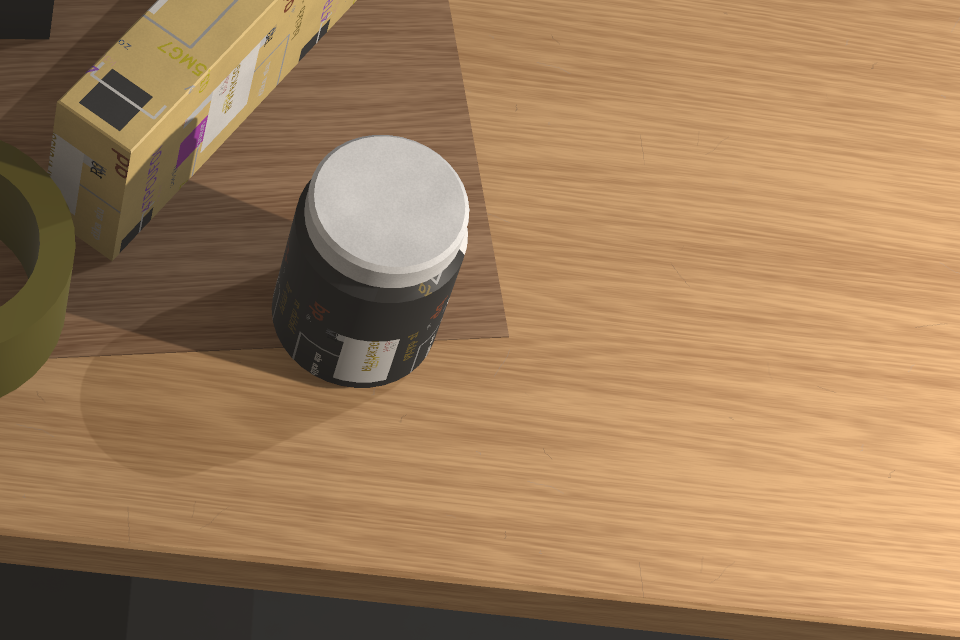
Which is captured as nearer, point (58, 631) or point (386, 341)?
point (386, 341)

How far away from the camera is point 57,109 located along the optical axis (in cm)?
126.6

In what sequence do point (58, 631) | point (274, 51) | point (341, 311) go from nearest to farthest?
point (341, 311), point (274, 51), point (58, 631)

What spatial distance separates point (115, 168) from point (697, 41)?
305 mm

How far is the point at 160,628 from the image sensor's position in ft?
7.122

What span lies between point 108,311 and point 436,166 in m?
0.156

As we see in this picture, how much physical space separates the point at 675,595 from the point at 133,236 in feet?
0.886

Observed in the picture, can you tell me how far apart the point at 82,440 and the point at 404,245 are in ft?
0.516

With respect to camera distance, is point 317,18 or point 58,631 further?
point 58,631

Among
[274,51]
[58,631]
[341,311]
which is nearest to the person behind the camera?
[341,311]

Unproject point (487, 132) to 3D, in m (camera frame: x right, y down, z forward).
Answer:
(0.003, -0.082, 1.397)

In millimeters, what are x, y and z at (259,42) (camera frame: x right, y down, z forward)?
(-91, -115, 1321)

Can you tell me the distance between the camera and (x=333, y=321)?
50.13 inches

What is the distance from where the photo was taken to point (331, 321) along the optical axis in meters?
1.274

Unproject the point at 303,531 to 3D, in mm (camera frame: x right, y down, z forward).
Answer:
(-71, 85, 1285)

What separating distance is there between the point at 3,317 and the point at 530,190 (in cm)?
25.4

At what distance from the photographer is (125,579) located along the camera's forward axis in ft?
7.165

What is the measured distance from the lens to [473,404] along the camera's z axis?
1.328m

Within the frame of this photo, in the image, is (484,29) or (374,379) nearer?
(374,379)

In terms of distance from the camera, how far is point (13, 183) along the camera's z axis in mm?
1282

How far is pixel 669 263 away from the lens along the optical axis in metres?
1.381

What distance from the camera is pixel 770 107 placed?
1.432 m

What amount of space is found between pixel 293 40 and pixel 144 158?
0.385 ft
